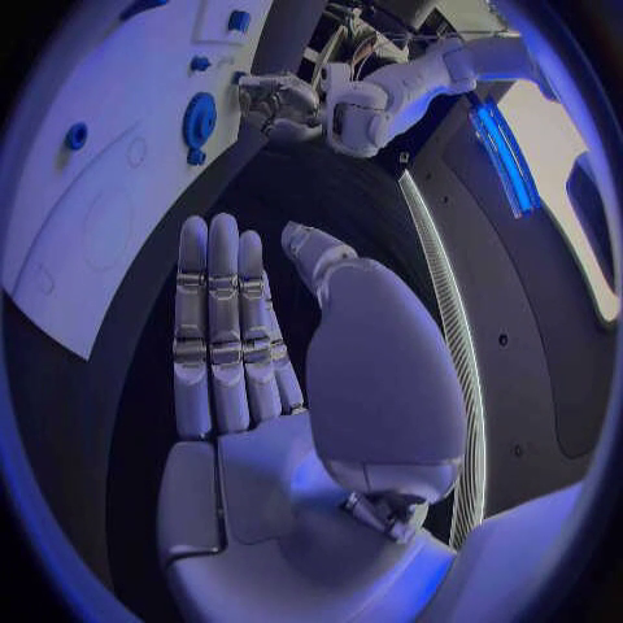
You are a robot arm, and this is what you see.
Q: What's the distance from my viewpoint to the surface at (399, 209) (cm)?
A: Roughly 175.3 cm.
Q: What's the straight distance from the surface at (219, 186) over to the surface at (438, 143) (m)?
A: Roughly 2.941 m.
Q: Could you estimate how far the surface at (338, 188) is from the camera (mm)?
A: Roughly 1280 mm.
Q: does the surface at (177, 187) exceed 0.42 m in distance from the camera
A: Nope.
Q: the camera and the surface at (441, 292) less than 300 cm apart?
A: Yep.
